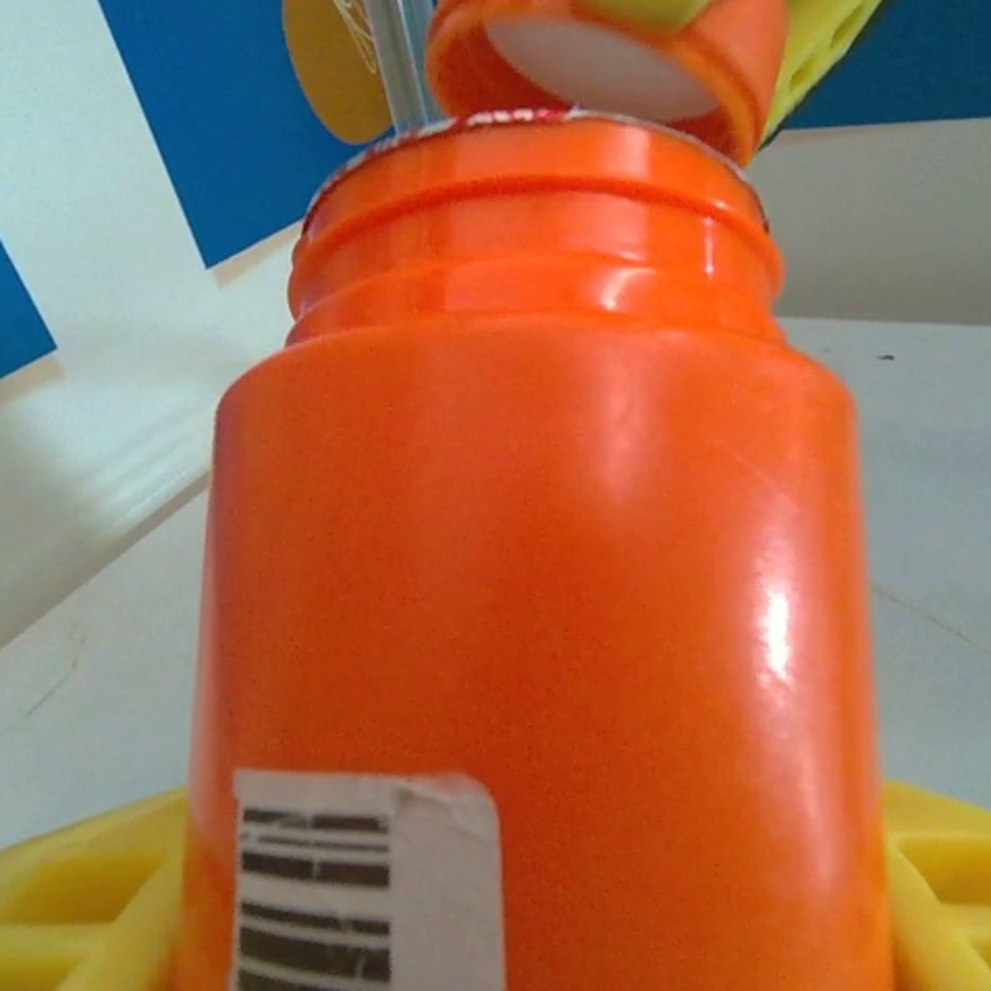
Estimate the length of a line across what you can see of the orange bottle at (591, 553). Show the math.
Physical size ≈ 5.0 cm
Endpoints: (208, 553), (865, 553)
Apparent size = 865 - 208 = 657 px
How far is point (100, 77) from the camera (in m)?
0.498
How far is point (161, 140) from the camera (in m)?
0.538
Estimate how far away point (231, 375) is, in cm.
61.8
